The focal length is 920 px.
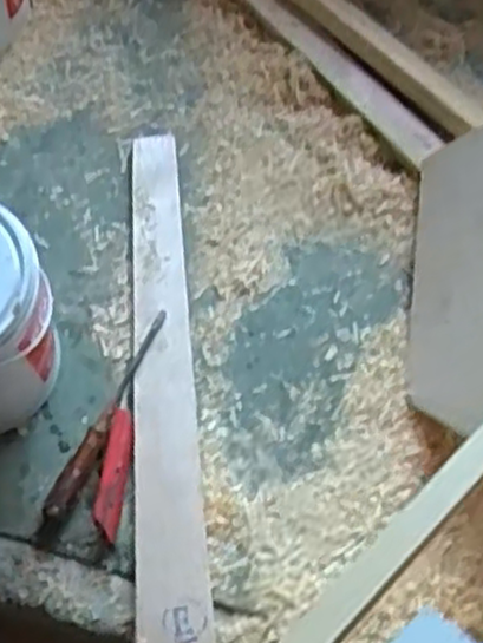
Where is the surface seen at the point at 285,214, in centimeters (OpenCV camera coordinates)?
(4.8, -12.1, 107.1)

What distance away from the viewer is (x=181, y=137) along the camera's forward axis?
3.636 ft

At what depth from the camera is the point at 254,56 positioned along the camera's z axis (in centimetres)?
113.9

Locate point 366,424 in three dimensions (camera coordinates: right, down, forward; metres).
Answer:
(0.129, 0.107, 0.967)

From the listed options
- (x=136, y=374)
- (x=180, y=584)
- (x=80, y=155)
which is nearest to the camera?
(x=180, y=584)

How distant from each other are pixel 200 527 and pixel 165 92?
54.1 cm

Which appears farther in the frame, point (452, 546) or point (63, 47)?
point (63, 47)

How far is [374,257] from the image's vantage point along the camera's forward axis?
105.8 centimetres

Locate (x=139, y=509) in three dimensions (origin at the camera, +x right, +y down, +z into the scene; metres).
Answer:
(-0.102, 0.188, 0.911)

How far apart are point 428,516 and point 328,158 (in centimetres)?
68.2

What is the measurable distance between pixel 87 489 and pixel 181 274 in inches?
10.33

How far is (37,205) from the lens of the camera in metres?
1.07

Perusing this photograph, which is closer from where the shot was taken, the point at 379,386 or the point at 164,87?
the point at 379,386

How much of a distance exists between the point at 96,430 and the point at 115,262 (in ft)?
0.66

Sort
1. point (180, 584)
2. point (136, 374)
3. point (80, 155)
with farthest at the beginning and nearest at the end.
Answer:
point (80, 155) → point (136, 374) → point (180, 584)

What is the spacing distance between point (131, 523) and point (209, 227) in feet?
1.15

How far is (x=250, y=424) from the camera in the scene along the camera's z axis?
0.96 metres

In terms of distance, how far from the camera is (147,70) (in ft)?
3.79

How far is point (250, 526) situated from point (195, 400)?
0.478 ft

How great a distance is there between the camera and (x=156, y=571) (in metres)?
0.88

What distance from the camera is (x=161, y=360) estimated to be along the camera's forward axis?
3.201ft

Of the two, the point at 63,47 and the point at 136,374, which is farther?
the point at 63,47

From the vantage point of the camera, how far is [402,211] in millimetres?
1077
